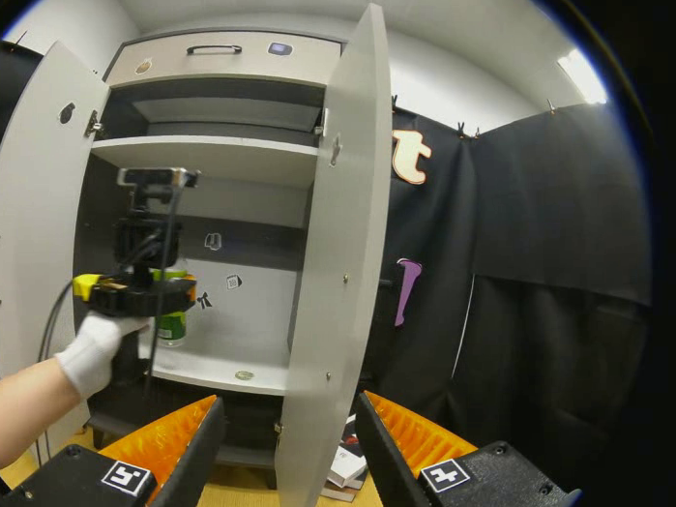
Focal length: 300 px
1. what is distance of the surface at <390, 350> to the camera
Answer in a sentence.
The distance from the camera to the surface at <390, 350> is 1020 millimeters.
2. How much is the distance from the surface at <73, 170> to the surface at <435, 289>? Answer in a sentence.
The distance from the surface at <73, 170> to the surface at <435, 289> is 1165 millimeters.
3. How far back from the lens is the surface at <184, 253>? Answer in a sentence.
The z-distance from the camera to the surface at <184, 253> is 626 millimeters.
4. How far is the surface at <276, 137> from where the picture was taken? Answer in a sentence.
From where the picture was taken, the surface at <276, 137> is about 705 millimeters away.
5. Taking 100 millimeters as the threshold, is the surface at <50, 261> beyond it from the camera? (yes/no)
Yes.
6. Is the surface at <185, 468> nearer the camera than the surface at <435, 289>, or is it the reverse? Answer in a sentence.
Between the surface at <185, 468> and the surface at <435, 289>, the one more in the foreground is the surface at <185, 468>.
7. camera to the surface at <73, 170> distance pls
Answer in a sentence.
The z-distance from the camera to the surface at <73, 170> is 358 millimeters.
